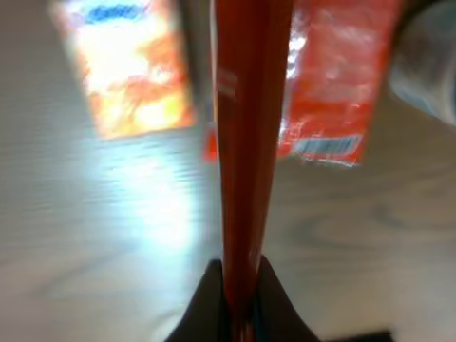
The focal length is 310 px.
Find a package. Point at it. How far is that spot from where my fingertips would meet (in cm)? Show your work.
Where the fingertips would meet: pixel (231, 282), depth ≈ 9.5 cm
Package: pixel (119, 32), depth ≈ 14.5 cm
Ahead = object depth - fingertip depth = 14.5 - 9.5 = 5.0 cm
Right of the fingertips ≈ -5.3 cm
Down from the fingertips ≈ -10.0 cm
Total distance = √(ahead² + right² + down²) = √(5.0² + (-5.3)² + (-10.0)²) = 12.4 cm
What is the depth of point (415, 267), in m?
0.322
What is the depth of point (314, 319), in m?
0.335
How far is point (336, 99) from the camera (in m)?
0.175
